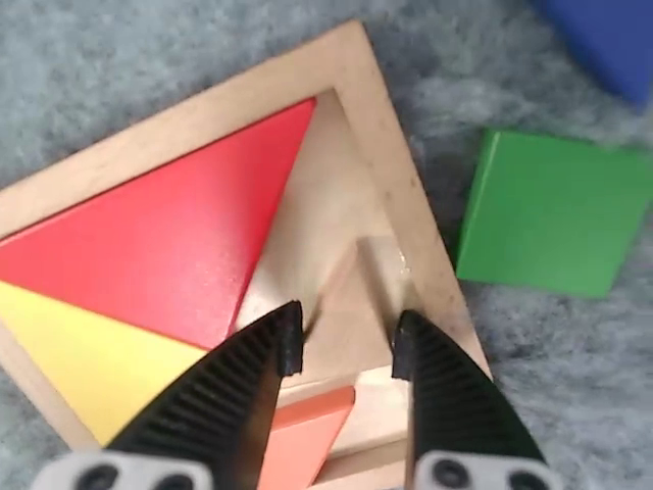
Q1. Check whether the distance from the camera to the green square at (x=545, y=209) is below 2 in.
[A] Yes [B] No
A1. B

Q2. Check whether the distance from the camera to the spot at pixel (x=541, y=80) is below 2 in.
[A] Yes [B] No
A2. B

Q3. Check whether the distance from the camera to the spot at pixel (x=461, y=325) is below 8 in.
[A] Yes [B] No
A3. A

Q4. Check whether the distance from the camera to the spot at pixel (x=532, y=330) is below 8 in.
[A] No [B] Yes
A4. B

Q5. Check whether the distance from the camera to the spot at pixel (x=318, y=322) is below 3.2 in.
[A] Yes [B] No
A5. B

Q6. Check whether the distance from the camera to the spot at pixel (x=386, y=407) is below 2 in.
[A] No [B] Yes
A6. A

